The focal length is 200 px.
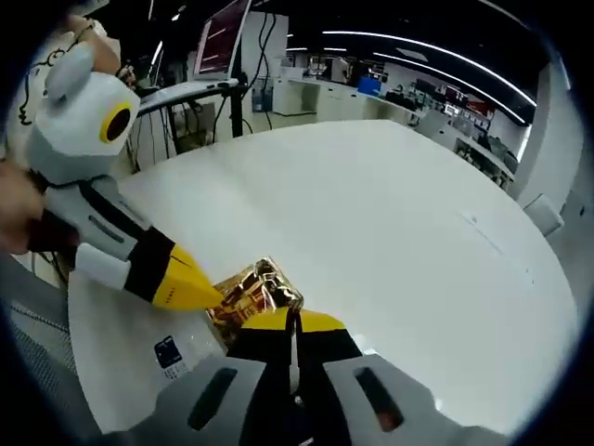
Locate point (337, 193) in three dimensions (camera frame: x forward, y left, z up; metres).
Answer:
(0.267, -0.060, 0.042)

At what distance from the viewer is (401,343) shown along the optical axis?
0.406 ft

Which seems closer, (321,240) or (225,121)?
(321,240)

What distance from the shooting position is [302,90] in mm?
2986

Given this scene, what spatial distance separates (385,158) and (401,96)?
2.278 m

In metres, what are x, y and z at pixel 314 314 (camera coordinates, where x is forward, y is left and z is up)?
(0.098, -0.011, -0.049)

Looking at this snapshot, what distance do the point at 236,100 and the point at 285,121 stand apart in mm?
2794

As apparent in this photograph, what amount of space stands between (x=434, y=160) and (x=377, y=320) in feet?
1.815

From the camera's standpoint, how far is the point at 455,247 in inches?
8.18

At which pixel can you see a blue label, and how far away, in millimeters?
(169, 355), 101 millimeters

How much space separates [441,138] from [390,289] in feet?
6.879

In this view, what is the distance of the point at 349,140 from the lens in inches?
17.47

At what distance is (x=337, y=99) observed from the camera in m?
2.221

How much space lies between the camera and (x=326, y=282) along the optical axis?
0.546ft

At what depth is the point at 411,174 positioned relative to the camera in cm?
35.2

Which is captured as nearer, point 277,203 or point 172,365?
point 172,365

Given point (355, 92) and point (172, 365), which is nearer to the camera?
point (172, 365)

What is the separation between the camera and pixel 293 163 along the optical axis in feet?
1.054
